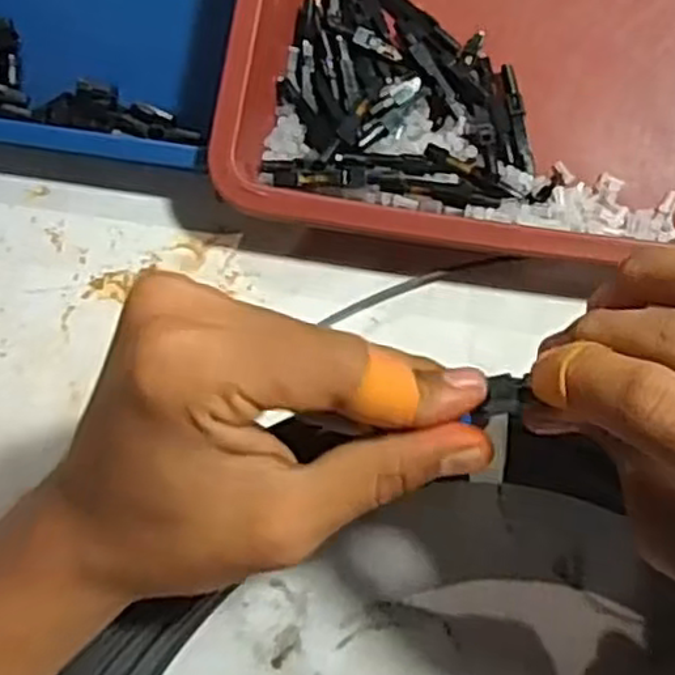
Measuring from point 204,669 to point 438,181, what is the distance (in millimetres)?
218

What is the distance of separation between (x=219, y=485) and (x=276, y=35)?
25.4cm

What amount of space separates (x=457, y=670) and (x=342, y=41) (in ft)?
0.902

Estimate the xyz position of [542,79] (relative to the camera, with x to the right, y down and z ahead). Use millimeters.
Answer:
(102, -129, 398)

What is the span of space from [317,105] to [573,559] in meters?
0.230

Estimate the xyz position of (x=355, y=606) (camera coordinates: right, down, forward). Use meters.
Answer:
(0.009, 0.096, 0.329)

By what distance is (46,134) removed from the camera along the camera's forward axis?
39.6 centimetres

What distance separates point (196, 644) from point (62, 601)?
9.1 centimetres

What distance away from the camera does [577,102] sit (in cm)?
39.6

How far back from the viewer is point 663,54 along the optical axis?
1.273ft

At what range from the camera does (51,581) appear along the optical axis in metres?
0.244

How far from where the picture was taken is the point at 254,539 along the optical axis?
23.0 cm

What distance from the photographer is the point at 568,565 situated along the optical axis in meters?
0.328

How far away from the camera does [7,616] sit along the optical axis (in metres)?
0.242

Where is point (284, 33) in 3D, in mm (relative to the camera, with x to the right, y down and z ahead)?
(-25, -149, 402)

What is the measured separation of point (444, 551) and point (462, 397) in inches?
4.60

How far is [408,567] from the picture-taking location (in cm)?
33.2

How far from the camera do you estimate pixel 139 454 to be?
0.222m
